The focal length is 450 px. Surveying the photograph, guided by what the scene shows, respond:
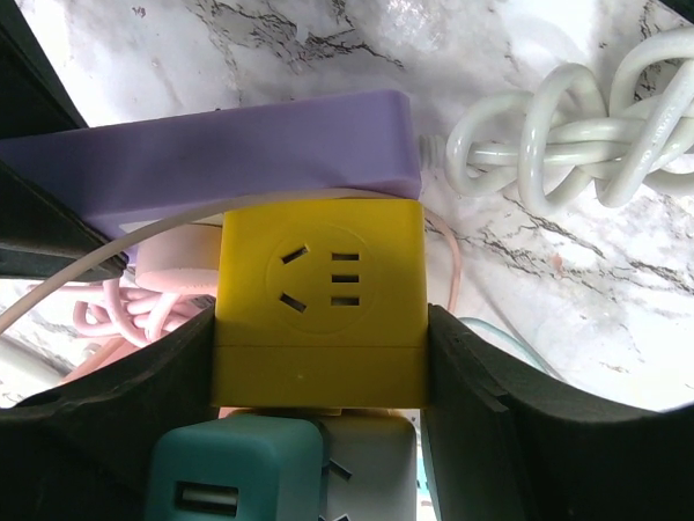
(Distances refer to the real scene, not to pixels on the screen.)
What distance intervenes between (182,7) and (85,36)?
65mm

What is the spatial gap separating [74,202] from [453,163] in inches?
4.86

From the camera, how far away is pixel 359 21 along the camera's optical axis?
0.572 feet

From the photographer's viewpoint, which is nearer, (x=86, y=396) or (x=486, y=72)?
(x=86, y=396)

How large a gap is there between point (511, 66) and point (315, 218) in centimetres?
9.8

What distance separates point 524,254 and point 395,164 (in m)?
0.10

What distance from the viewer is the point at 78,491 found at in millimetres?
63

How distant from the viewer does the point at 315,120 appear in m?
0.13

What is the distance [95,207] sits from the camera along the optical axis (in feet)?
0.43

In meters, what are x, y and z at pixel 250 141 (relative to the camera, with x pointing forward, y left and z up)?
(0.131, 0.028, 0.034)

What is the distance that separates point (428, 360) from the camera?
0.12 meters

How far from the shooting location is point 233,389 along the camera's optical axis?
11.4 centimetres

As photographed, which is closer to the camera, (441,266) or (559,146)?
(559,146)

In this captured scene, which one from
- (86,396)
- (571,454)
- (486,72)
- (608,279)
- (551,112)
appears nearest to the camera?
(571,454)

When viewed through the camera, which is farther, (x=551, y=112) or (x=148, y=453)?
(x=551, y=112)

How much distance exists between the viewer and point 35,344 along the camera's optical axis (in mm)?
430

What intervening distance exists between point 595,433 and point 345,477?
0.251 feet

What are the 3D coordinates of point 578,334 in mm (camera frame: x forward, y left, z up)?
(208, -108, -34)

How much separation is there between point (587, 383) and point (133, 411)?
0.700 feet

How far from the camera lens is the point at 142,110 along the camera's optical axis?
0.24 metres

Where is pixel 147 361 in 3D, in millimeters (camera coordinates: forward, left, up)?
(95, 42, -21)

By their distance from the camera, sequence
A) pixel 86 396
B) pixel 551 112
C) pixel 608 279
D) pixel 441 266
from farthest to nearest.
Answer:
pixel 441 266, pixel 608 279, pixel 551 112, pixel 86 396

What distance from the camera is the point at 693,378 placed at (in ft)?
0.65
